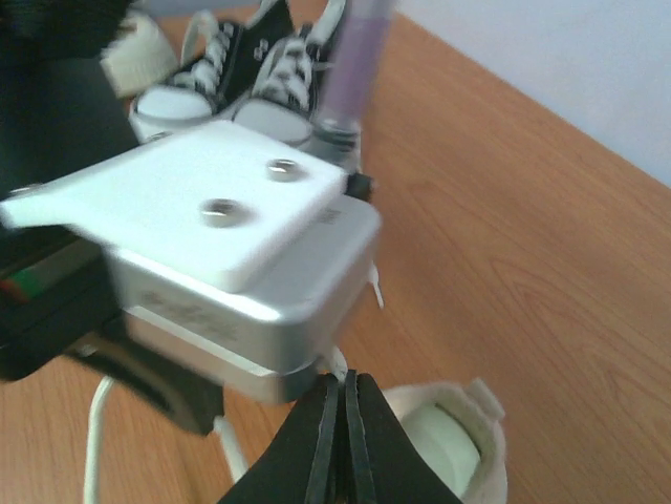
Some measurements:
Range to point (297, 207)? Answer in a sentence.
I'd say 0.076 metres.
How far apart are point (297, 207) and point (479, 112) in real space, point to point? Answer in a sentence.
It comes to 0.404 metres.
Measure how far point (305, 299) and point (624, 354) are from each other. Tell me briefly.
Straight line: 0.271 metres.
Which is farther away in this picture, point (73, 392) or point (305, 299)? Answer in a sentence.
It's point (73, 392).
